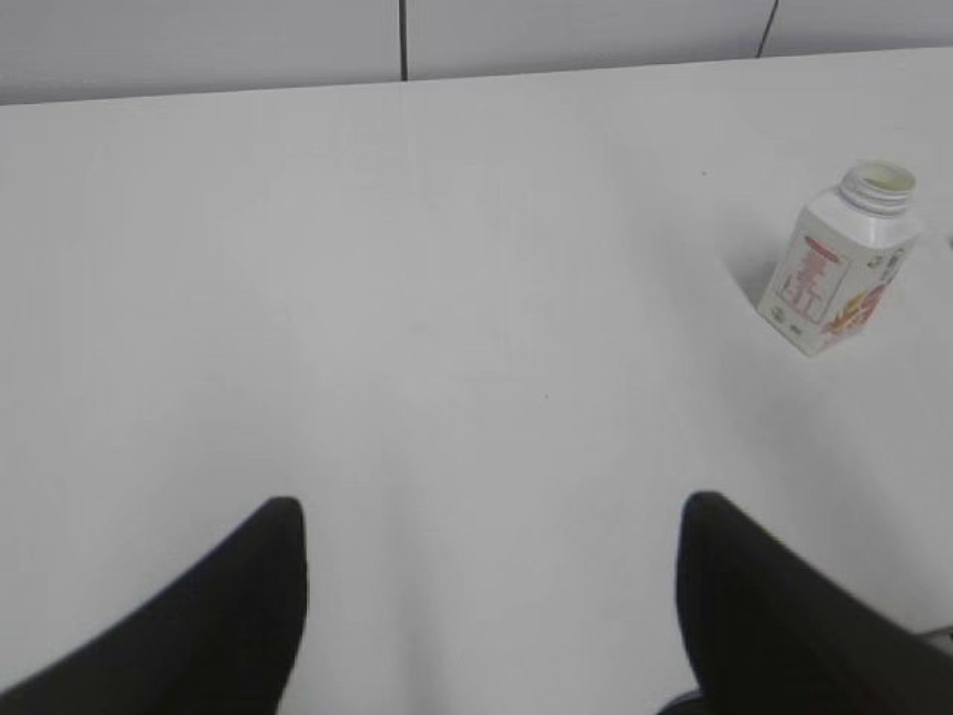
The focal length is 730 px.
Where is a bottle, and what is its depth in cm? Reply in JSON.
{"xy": [855, 234], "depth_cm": 38.4}
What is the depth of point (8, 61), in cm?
62.9
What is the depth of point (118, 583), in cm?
35.9
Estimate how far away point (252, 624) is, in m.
0.095
